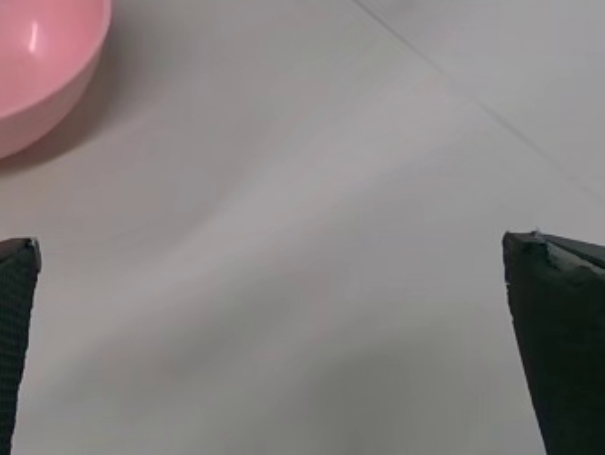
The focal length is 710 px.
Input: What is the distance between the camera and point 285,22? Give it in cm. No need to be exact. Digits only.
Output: 37
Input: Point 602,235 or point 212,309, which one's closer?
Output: point 212,309
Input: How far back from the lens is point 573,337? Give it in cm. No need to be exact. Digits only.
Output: 9
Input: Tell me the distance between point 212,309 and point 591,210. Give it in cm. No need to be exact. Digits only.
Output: 20
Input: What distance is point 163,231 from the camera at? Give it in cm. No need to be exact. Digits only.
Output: 29
